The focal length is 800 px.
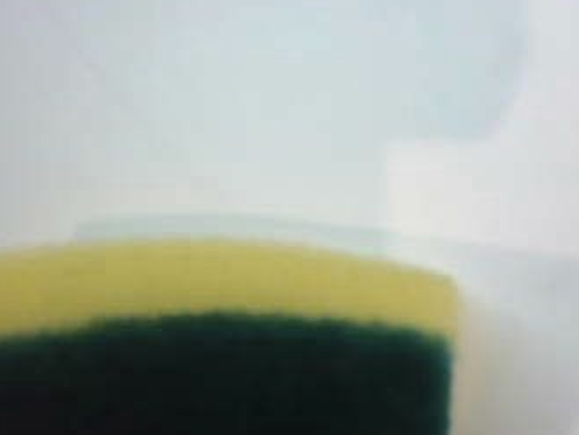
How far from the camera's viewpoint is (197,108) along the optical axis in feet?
0.343

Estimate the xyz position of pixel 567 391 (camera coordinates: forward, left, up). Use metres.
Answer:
(0.088, -0.031, -0.020)

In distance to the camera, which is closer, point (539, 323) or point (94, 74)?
point (539, 323)

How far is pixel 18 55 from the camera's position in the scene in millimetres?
114

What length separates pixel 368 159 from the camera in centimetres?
9.6

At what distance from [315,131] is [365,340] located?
26 millimetres

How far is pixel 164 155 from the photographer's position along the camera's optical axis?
0.106 m

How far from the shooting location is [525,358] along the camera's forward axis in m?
0.089

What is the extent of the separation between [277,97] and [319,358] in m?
0.033

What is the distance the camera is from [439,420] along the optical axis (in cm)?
9.2

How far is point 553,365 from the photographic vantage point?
8.8 centimetres

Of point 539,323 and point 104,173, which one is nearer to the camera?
point 539,323

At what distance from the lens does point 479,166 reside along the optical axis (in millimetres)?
92

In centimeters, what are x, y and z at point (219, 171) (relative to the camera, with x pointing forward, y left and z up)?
(10.3, 0.9, 0.6)

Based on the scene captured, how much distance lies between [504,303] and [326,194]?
2.5 centimetres

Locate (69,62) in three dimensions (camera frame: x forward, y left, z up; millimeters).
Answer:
(111, 29, 21)

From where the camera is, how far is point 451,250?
9.3 centimetres

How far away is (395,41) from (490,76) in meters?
0.012

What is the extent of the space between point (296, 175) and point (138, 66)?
26mm
